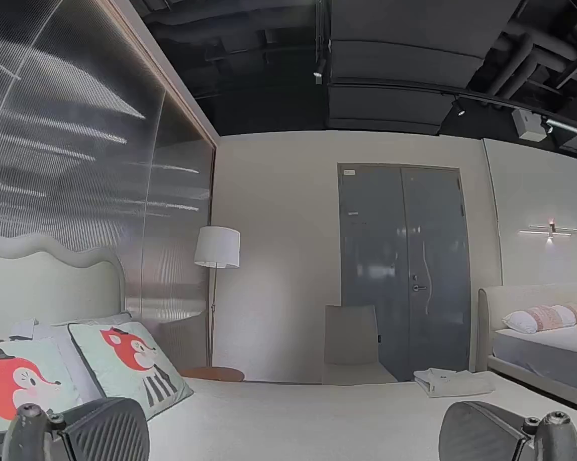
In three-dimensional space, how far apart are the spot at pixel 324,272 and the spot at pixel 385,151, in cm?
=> Around 152.0 cm
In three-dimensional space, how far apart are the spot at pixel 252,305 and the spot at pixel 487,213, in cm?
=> Around 282.9 cm
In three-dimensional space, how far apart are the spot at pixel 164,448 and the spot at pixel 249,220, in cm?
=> Around 254.0 cm
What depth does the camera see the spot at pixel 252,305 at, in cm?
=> Around 279.4 cm
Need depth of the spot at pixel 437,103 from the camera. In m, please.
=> Around 2.492 m
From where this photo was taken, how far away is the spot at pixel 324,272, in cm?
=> Around 281.6 cm
